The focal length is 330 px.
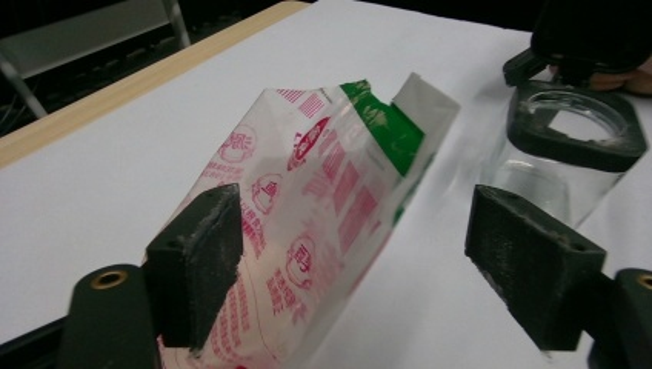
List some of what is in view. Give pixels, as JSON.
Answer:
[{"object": "crinkly plastic packet", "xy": [323, 208]}]

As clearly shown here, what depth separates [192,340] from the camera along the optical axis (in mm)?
70

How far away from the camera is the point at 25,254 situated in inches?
9.76

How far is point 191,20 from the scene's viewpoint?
2133mm

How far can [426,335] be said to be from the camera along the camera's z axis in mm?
200

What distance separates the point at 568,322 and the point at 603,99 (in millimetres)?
227

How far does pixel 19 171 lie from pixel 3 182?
0.015 metres

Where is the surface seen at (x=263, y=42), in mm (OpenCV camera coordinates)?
(-92, -209, 490)

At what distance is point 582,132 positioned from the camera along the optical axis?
20.4 centimetres

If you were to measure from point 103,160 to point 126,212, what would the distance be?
80mm

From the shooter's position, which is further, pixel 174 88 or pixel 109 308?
pixel 174 88

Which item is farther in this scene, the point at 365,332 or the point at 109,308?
the point at 365,332

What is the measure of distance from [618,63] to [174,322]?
30.9 cm

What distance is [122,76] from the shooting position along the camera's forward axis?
1.798 m

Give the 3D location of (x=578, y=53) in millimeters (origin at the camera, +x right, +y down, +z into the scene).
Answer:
(181, -94, 237)

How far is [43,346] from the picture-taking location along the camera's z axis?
0.197 feet

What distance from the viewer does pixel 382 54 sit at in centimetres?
45.7
